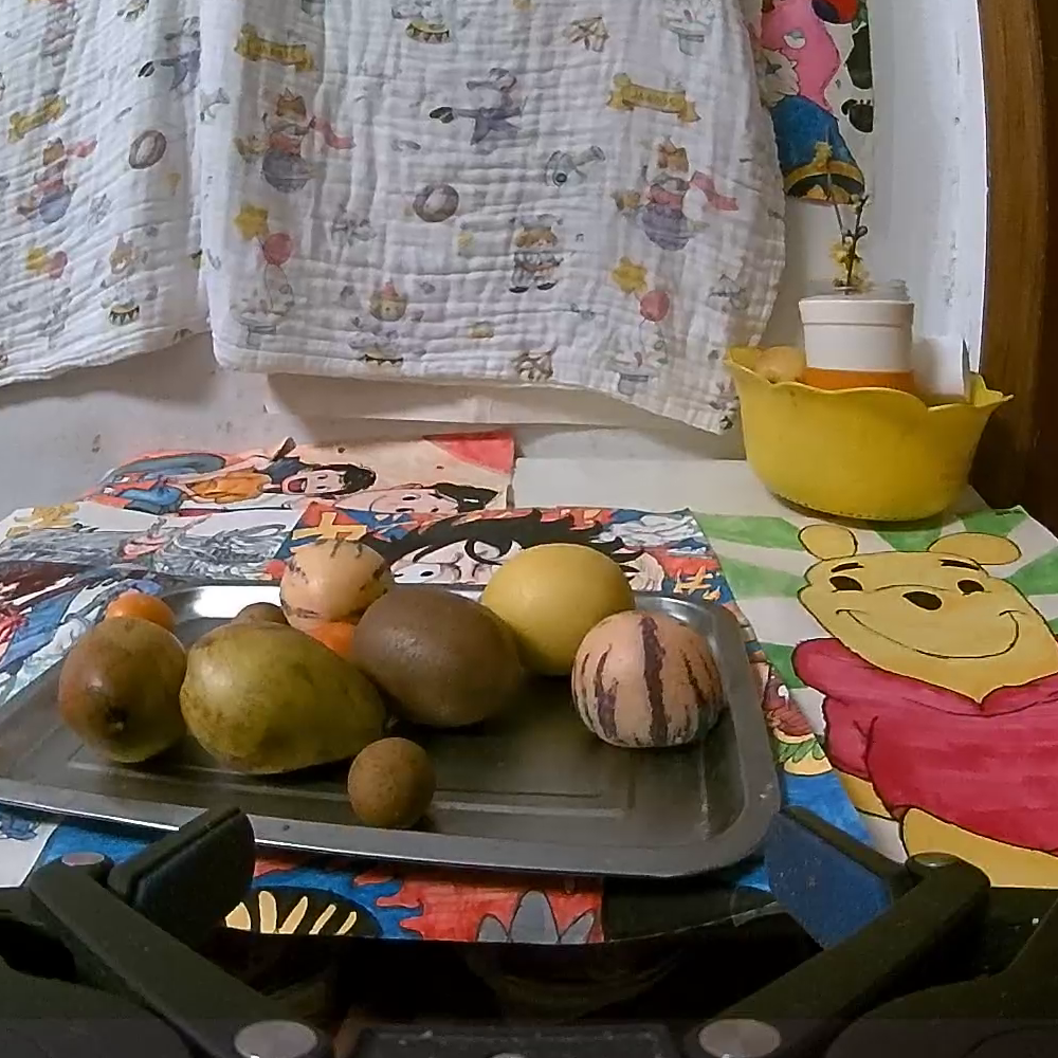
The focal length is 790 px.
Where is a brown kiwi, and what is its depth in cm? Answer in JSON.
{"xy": [437, 656], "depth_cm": 27.8}
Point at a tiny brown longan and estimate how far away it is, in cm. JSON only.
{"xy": [391, 782], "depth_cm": 23.2}
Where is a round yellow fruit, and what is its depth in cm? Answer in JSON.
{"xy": [560, 607], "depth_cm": 30.7}
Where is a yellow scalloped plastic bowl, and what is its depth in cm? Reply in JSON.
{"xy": [861, 453], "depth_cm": 45.9}
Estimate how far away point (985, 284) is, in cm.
50.7
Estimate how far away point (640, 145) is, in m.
0.524
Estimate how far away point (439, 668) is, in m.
0.277
